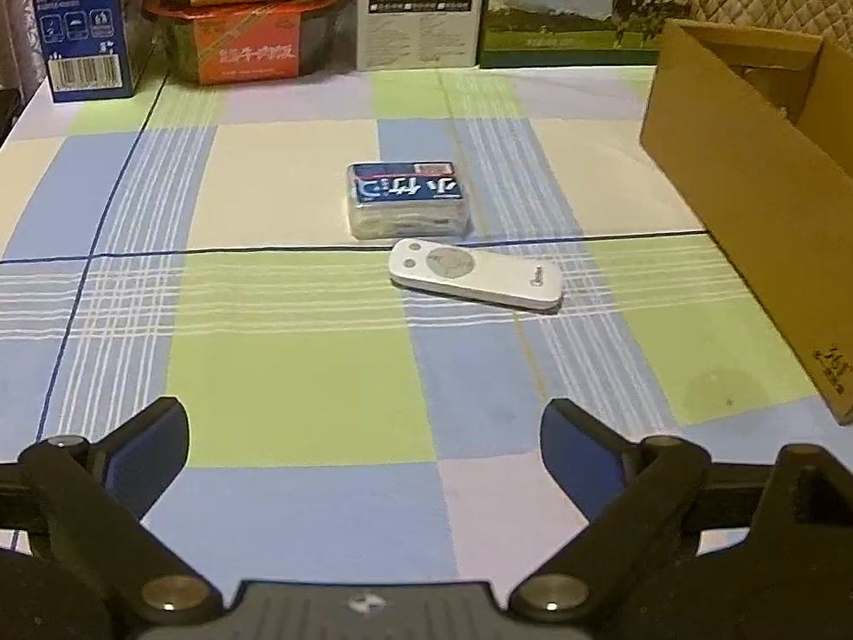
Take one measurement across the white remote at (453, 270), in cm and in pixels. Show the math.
True size ≈ 11.5 cm
Endpoints: (389, 259), (561, 289)
Size in the image = √((561 − 389)² + (289 − 259)²) = 175 px
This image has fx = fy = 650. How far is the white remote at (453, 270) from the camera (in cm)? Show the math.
Distance from the camera = focal length × true size / size in the image = 650 × 11.5 / 175 = 42.7 cm
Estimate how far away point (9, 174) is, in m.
0.50
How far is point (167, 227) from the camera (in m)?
0.46
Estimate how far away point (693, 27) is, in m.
0.48
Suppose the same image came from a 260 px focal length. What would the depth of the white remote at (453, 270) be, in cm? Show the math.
Distance from the camera = focal length × true size / size in the image = 260 × 11.5 / 175 = 17.1 cm
